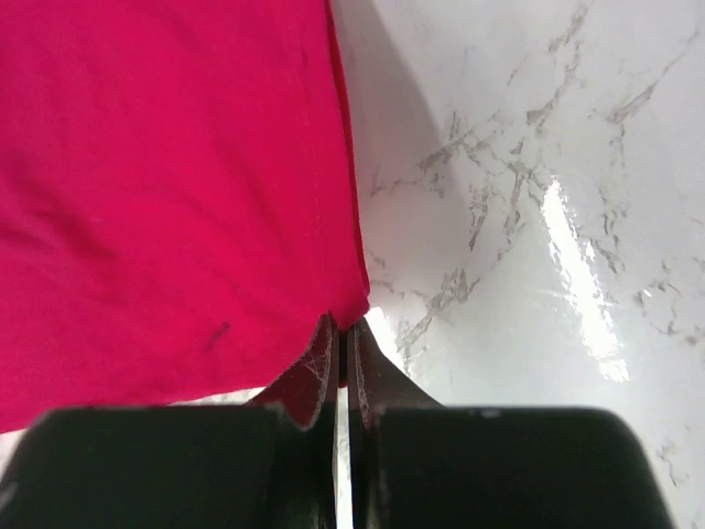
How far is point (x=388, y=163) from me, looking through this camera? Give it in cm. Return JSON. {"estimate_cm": 17.8}
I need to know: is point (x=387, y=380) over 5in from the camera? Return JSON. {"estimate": false}
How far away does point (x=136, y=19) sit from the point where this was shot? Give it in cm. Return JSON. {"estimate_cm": 18.5}
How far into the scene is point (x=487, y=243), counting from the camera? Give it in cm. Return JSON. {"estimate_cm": 17.3}
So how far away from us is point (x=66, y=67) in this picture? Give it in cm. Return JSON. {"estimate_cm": 19.7}
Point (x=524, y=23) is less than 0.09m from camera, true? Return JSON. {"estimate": false}
